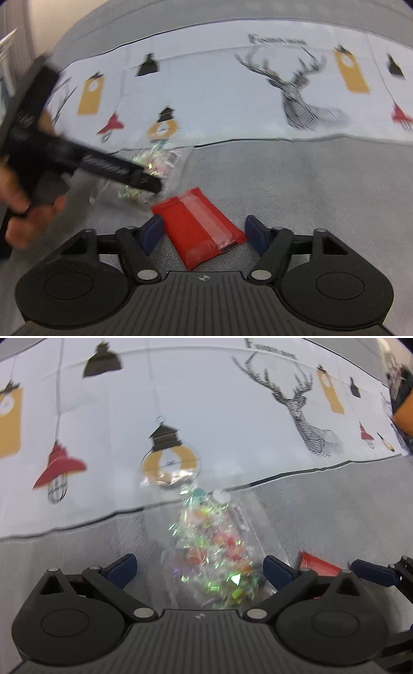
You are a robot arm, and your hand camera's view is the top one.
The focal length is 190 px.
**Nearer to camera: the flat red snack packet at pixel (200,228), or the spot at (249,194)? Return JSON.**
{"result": "flat red snack packet at pixel (200,228)"}

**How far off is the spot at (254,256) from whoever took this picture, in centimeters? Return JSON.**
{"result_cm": 13.4}

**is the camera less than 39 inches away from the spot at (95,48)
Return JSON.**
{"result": true}

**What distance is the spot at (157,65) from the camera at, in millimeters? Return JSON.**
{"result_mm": 378}

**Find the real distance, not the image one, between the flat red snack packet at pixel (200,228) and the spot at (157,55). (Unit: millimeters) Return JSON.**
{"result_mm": 404}

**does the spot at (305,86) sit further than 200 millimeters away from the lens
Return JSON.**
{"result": true}

